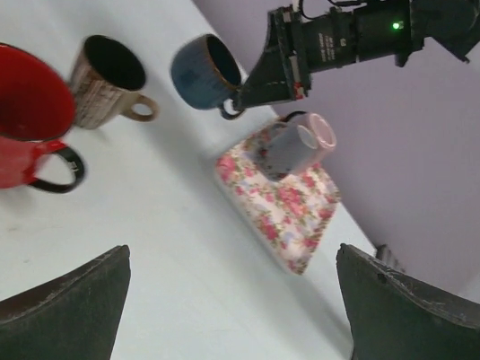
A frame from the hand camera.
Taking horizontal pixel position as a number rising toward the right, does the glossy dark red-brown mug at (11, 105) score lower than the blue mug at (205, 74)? yes
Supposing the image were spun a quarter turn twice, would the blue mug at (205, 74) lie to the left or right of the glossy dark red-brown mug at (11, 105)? left
